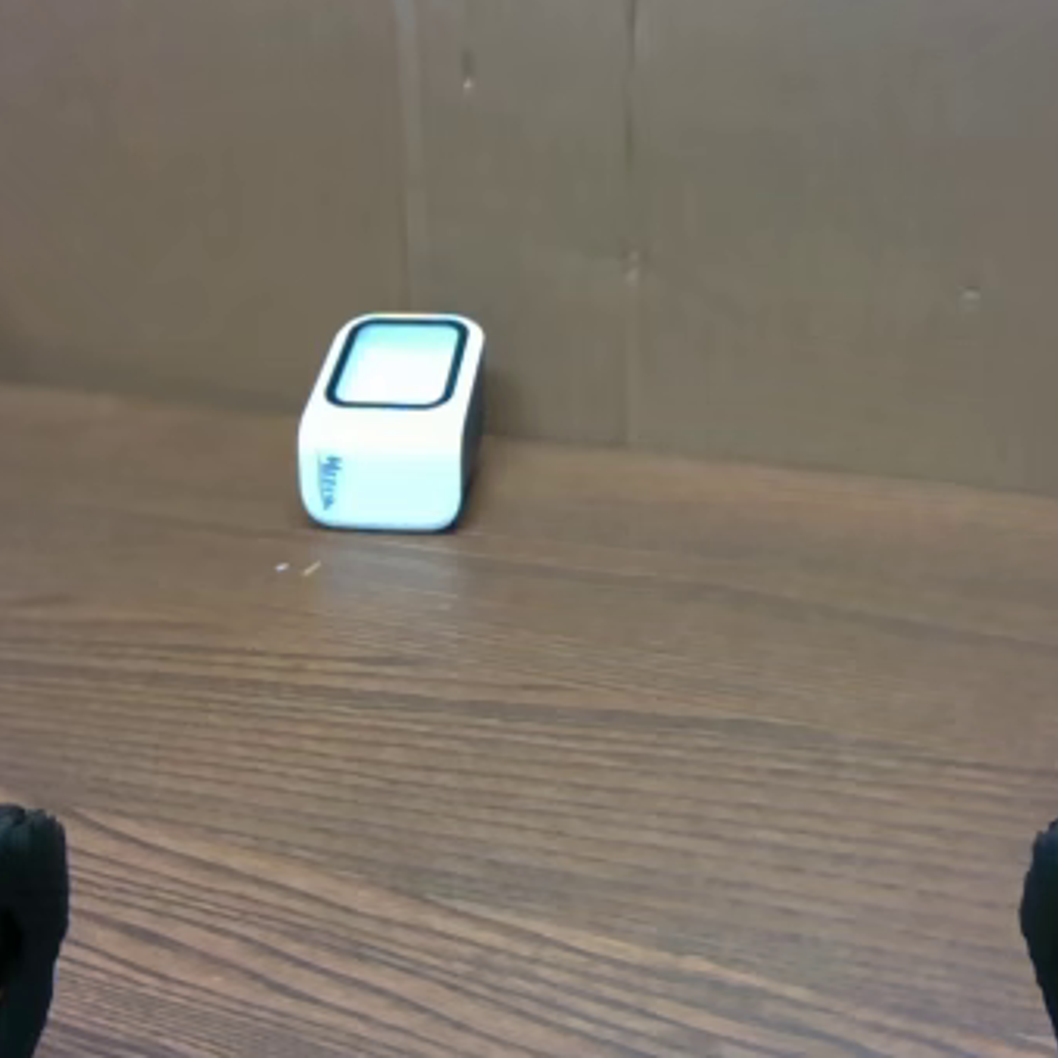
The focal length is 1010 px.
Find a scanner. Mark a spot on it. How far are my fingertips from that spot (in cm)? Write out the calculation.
Where the fingertips would meet: at (546, 864), depth ≈ 9.5 cm
Scanner: at (393, 421), depth ≈ 53.5 cm
Ahead = object depth - fingertip depth = 53.5 - 9.5 = 44.0 cm
Right of the fingertips ≈ -8.2 cm
Down from the fingertips ≈ -7.3 cm
Straight-line distance = sqrt(ahead^2 + right^2 + down^2) = sqrt(44.0^2 + (-8.2)^2 + (-7.3)^2) = 45.3 cm
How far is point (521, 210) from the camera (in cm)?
61.6
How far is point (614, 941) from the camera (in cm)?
30.9
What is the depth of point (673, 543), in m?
0.541
